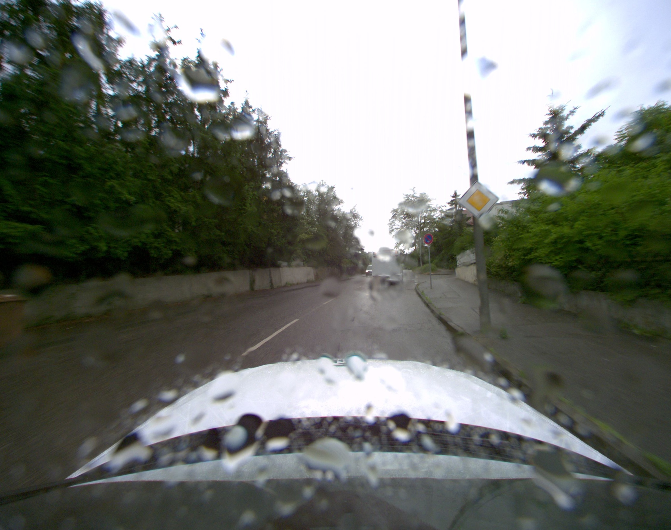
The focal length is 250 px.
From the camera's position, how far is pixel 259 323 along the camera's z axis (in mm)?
6900

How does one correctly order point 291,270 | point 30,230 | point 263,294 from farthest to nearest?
1. point 291,270
2. point 263,294
3. point 30,230

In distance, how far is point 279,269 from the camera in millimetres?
19441

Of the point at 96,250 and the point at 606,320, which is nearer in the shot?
the point at 606,320

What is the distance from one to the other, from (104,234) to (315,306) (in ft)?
21.7

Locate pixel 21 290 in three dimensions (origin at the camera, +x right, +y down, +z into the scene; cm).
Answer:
(-770, 64, 607)

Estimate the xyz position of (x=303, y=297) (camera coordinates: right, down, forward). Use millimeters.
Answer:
(-1822, 1673, 12580)

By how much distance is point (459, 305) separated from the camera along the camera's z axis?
27.1 ft

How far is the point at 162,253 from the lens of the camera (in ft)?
28.0

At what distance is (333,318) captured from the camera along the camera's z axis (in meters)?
7.47

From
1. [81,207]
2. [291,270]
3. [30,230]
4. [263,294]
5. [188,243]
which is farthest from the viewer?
[291,270]

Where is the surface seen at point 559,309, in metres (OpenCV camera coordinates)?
(5.84, 1.21, 6.69)

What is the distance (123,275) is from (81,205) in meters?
3.35

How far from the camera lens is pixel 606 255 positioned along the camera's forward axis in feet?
17.4

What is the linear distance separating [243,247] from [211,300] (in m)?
3.87

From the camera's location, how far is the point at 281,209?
18.0 m

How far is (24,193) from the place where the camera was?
18.9 feet

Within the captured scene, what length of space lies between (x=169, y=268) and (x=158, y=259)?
2.20 metres

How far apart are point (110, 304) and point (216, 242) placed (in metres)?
4.94

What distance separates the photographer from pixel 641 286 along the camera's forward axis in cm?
456

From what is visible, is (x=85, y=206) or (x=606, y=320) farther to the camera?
(x=85, y=206)

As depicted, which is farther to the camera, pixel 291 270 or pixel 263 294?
pixel 291 270

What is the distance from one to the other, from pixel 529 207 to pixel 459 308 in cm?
383
